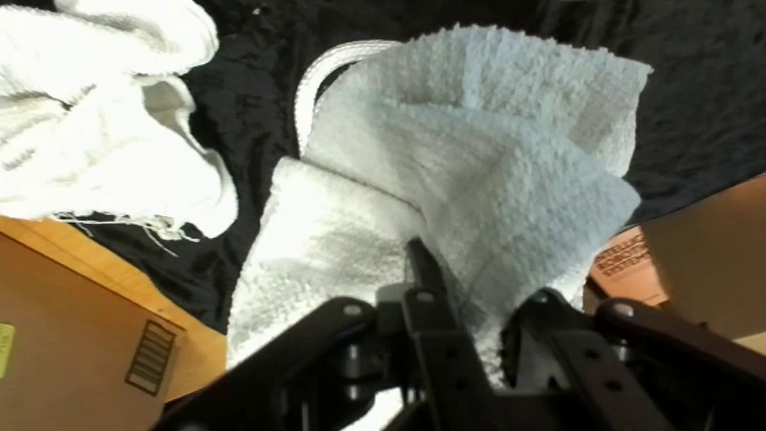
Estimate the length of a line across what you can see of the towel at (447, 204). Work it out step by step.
Actual span ≈ 11.2 cm
Edge pixels: (271, 190), (627, 220)
Span in the image = sqrt((627 - 271)^2 + (220 - 190)^2) = 357 px
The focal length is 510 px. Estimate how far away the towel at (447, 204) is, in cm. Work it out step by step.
Depth = focal length * actual span / span in the image = 510 * 11.2 / 357 = 16.0 cm
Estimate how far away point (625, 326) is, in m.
0.12
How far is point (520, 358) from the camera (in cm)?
13.0
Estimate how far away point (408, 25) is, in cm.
34.6
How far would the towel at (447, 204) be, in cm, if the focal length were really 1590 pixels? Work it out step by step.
Depth = focal length * actual span / span in the image = 1590 * 11.2 / 357 = 49.9 cm
